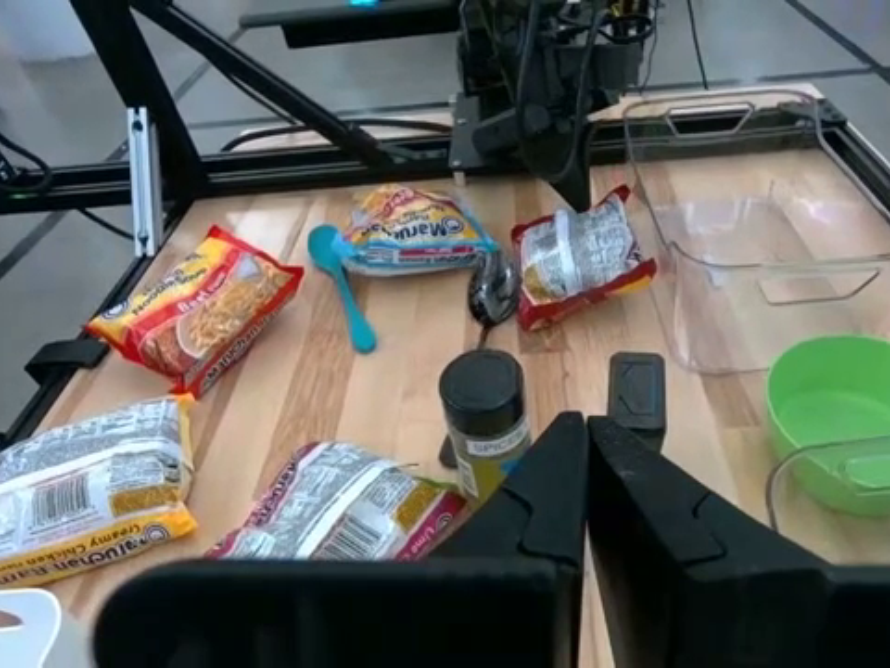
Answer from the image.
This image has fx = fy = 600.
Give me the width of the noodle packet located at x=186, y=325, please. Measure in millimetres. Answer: 126 millimetres
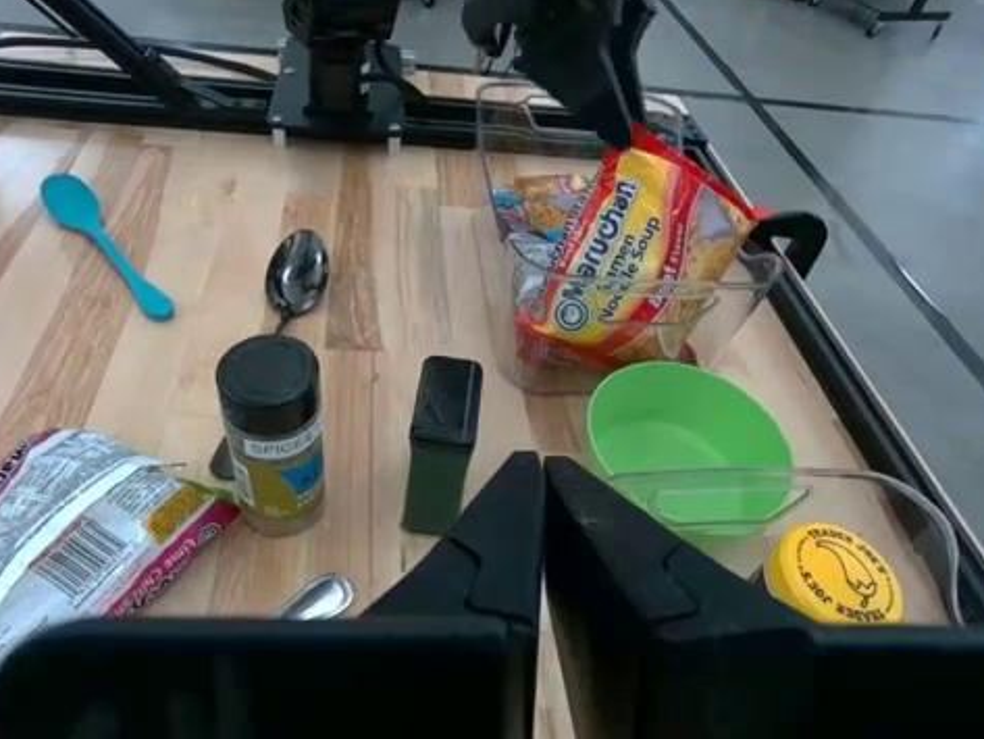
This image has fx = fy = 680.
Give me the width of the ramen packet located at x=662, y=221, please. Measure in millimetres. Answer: 97 millimetres
